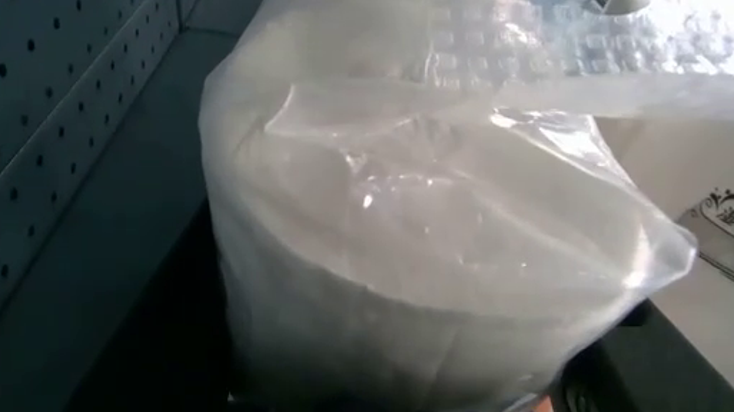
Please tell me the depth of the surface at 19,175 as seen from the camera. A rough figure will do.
It's roughly 20 cm from the lens.

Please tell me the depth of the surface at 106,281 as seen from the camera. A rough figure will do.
It's roughly 22 cm from the lens.

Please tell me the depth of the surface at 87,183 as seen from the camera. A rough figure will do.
It's roughly 25 cm from the lens.

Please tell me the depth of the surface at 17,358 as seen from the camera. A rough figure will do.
It's roughly 19 cm from the lens.

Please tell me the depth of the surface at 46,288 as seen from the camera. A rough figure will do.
It's roughly 21 cm from the lens.

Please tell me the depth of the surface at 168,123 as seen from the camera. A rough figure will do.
It's roughly 30 cm from the lens.

